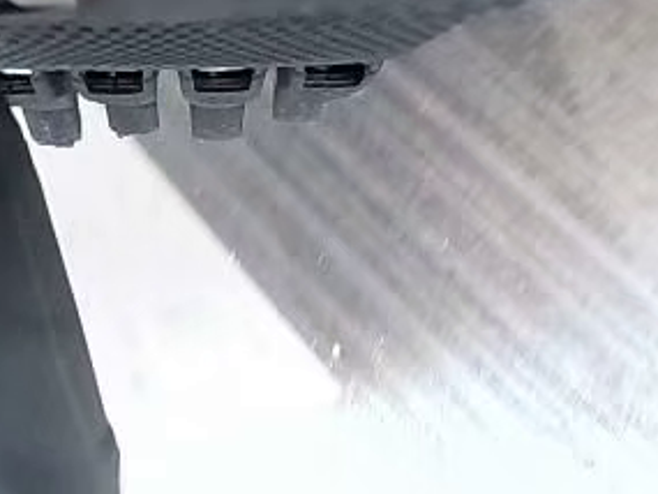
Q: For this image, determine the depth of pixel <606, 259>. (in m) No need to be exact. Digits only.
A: 0.63
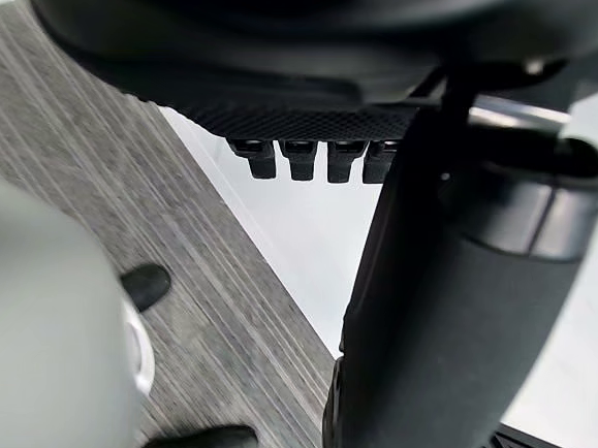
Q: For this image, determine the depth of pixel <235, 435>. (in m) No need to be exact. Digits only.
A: 0.55
